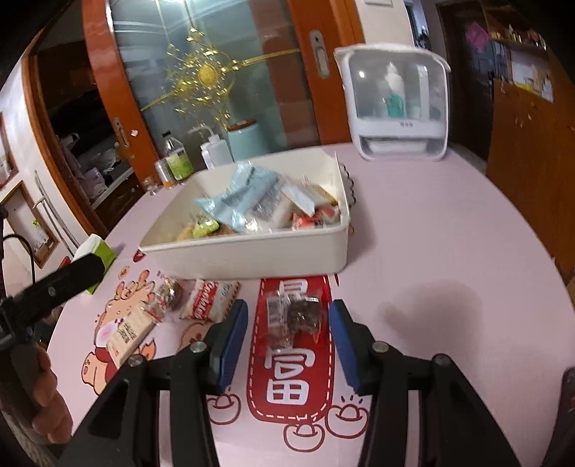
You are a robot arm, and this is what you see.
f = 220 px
Query: Report the depth value at the point at column 323, row 380. Answer in a sentence.
Result: The point at column 323, row 380 lies at roughly 19.2 centimetres from the camera.
Query: Quick check: how far is the point at column 111, row 342 from the point at column 422, row 207? Reply in plain English.
Result: Straight-line distance, the point at column 111, row 342 to the point at column 422, row 207: 59.3 centimetres.
Query: Of the point at column 422, row 207 and the point at column 142, row 135, which sits deeper in the scene? Answer in a sentence.
Result: Of the point at column 422, row 207 and the point at column 142, row 135, the one sitting further away is the point at column 142, row 135.
Query: distance from camera to the point at column 255, row 195? Answer in a sentence.
Result: Relative to the camera, the point at column 255, row 195 sits at a depth of 28.6 centimetres.
Query: i need the depth for the point at column 114, row 198
Answer in a sentence.
Result: In this image, the depth of the point at column 114, row 198 is roughly 122.4 centimetres.
Query: Judging from the image, how far is the point at column 323, row 380 from the point at column 115, row 188? Answer in a sentence.
Result: As the crow flies, the point at column 323, row 380 to the point at column 115, row 188 is 178.5 centimetres.
Query: Checking: how far is the point at column 115, row 188 from my camera right now? Answer in a sentence.
Result: Seen from the camera, the point at column 115, row 188 lies at a depth of 123.0 centimetres.
Query: How far away does the point at column 111, row 342 sit from the point where this was shot? Answer in a sentence.
Result: The distance from the camera to the point at column 111, row 342 is 25.0 centimetres.
